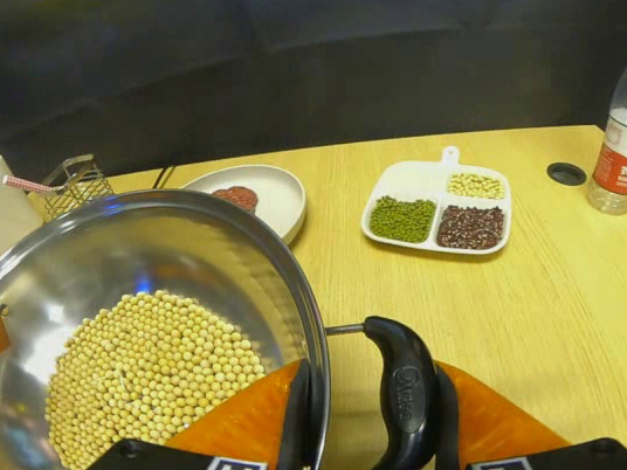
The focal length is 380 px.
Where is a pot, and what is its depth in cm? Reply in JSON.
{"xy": [130, 257], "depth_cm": 22.6}
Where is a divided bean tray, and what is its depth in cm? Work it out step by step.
Pixel: (440, 205)
Endpoints: (374, 188), (511, 210)
Size in the image = sqrt((511 - 374)^2 + (210 - 188)^2) = 139 px
Real size ≈ 16.6 cm
Depth = focal length * real size / size in the image = 380 * 16.6 / 139 = 45.4 cm
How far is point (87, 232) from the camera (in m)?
0.214
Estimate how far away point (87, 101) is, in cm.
52.4
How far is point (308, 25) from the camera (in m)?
0.493
